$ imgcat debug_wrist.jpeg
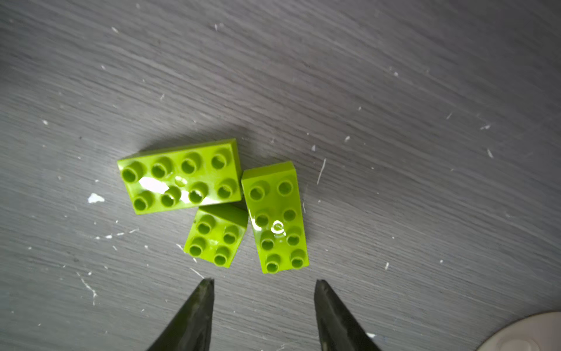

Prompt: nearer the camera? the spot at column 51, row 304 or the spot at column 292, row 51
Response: the spot at column 292, row 51

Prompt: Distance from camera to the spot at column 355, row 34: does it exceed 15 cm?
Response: no

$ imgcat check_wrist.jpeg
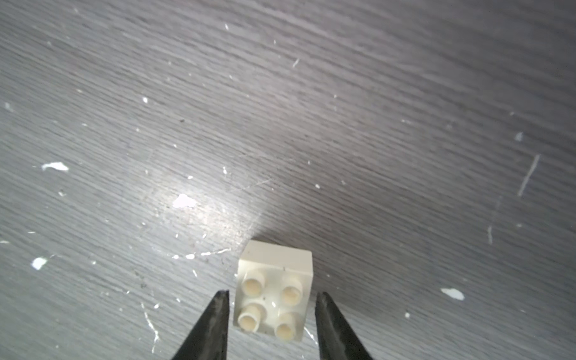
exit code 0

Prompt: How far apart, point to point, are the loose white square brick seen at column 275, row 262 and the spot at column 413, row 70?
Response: 9.1 cm

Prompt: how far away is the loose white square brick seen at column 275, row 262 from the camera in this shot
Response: 8.8 cm

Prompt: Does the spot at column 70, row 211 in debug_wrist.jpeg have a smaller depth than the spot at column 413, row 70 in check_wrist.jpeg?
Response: no

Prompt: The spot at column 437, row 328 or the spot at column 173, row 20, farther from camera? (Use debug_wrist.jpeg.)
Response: the spot at column 437, row 328

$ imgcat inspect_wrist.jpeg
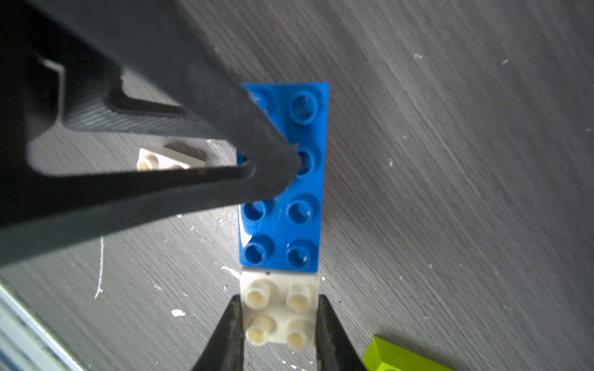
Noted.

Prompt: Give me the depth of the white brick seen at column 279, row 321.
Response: 8.1 cm

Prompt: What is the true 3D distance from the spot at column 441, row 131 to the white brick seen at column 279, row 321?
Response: 12.2 cm

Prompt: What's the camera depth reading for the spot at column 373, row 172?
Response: 12.3 cm

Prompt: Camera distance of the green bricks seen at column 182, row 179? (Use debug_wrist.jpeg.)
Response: 10.9 cm

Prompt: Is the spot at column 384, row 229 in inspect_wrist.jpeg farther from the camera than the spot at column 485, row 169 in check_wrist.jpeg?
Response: yes

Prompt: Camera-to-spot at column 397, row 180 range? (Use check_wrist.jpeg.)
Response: 9.4 cm

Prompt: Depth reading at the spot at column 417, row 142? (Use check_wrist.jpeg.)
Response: 9.1 cm

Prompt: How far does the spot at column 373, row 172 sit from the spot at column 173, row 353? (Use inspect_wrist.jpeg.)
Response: 20.6 cm

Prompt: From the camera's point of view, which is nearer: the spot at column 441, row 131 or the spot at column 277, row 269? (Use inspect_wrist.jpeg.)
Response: the spot at column 277, row 269

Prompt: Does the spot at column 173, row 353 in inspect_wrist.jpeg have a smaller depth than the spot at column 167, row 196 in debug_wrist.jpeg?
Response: no

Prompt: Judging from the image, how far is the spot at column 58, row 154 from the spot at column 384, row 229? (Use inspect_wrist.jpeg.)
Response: 22.7 cm

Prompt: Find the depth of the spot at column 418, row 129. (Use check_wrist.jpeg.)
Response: 9.0 cm

